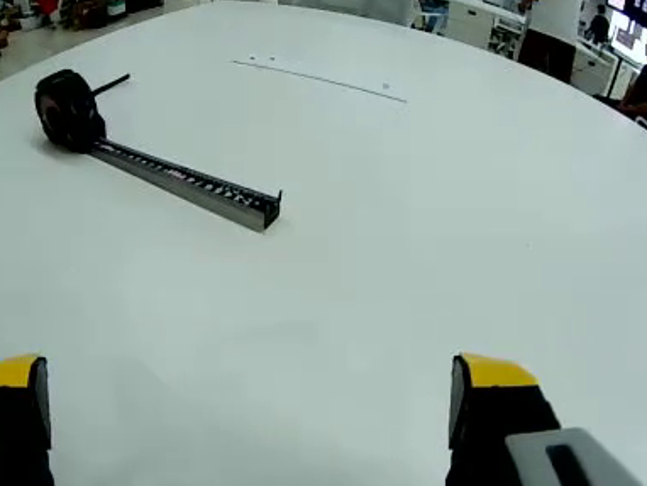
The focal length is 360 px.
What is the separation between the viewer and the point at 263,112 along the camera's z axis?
41.0 cm

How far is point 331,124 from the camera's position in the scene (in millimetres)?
408

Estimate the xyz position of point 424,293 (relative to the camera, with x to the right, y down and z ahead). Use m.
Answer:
(0.074, 0.038, 0.252)

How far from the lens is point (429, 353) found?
0.219m

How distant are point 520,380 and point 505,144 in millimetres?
436

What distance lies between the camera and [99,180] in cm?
28.6

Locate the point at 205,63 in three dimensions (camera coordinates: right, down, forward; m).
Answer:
(-0.190, -0.302, 0.522)

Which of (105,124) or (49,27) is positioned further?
(49,27)

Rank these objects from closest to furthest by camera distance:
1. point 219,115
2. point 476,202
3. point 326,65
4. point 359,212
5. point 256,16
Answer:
point 359,212
point 476,202
point 219,115
point 326,65
point 256,16

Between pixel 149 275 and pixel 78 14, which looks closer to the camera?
pixel 149 275

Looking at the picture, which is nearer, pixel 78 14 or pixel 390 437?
pixel 390 437

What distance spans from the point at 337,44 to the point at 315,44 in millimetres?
55

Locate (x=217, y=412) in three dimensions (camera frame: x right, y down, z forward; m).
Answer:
(-0.052, 0.094, 0.174)

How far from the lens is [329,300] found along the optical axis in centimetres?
23.8

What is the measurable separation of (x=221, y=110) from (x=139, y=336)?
30.5cm

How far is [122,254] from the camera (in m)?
0.233

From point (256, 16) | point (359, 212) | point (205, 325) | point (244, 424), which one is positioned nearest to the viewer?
point (244, 424)

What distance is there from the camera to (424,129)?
0.430 meters

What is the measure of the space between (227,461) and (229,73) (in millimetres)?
516

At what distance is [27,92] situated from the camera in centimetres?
41.3

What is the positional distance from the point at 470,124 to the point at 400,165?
0.187 m

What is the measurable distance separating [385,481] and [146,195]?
11.13 inches

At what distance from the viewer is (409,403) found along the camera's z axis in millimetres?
193
